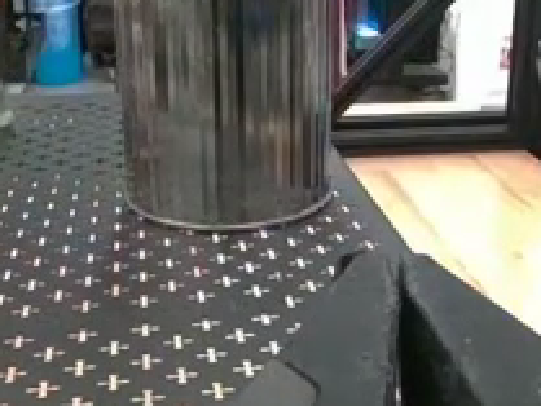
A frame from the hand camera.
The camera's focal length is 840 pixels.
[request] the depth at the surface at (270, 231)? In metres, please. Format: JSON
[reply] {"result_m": 0.281}
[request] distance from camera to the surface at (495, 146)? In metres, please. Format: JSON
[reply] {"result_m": 0.814}
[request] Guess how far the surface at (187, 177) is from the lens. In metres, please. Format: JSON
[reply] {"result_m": 0.279}
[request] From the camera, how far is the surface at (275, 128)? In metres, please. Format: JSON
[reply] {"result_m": 0.273}
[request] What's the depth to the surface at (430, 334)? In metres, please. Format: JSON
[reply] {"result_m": 0.084}
